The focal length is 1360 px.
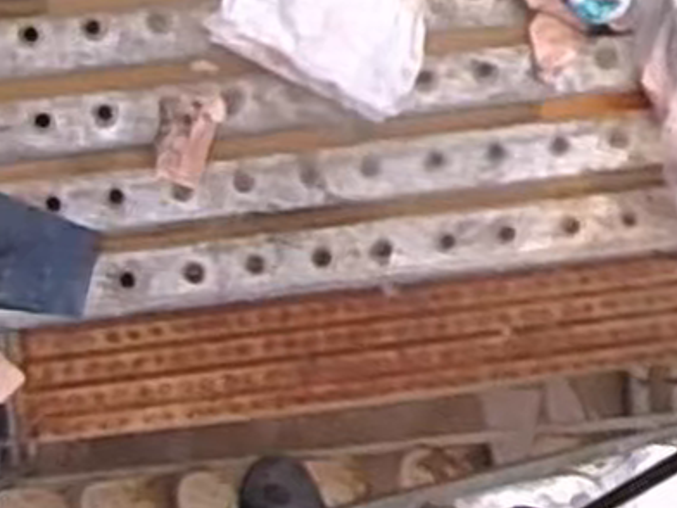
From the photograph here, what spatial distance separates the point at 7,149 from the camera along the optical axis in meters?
1.05

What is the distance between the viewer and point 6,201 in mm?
1053

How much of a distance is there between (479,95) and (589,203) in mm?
123

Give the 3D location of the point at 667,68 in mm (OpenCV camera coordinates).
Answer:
(261, -147, 1101)

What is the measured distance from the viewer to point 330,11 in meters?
1.08

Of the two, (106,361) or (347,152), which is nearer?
(347,152)

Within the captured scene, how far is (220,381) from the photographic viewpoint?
296.3 cm

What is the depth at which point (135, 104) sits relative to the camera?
1072mm

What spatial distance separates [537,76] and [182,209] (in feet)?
0.99

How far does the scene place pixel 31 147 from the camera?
1049 millimetres

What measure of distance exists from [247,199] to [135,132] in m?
0.10

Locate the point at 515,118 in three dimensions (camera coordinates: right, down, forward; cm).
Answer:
(14.0, -10.7, 109.5)

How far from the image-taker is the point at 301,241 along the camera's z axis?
42.45 inches

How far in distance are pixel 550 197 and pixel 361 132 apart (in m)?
0.16

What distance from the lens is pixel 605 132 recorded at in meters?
1.11

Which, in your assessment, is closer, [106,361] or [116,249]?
[116,249]

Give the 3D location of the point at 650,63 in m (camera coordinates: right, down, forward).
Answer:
(0.249, -0.152, 1.105)

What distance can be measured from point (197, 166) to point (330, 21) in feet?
0.51

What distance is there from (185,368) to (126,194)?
192.4 cm

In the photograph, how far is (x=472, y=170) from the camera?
1.10m
